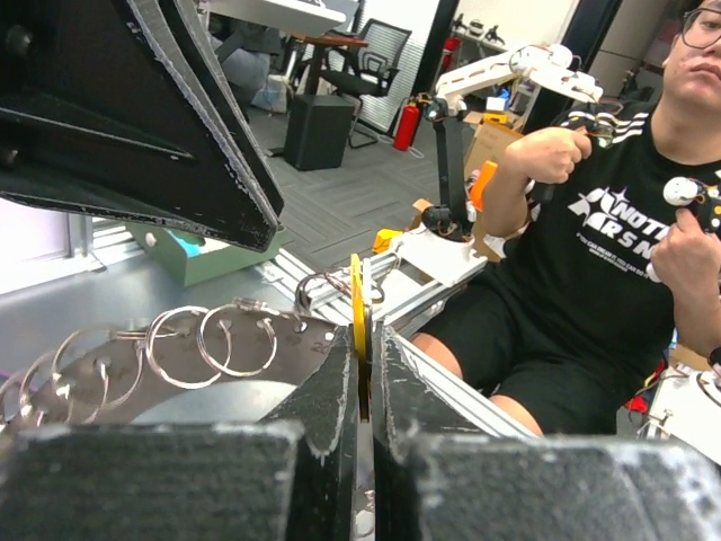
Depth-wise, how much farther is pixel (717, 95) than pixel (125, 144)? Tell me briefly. by 1.8 feet
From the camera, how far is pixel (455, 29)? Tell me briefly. 13.9 feet from the camera.
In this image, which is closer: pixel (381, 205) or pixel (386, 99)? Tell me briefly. Pixel (381, 205).
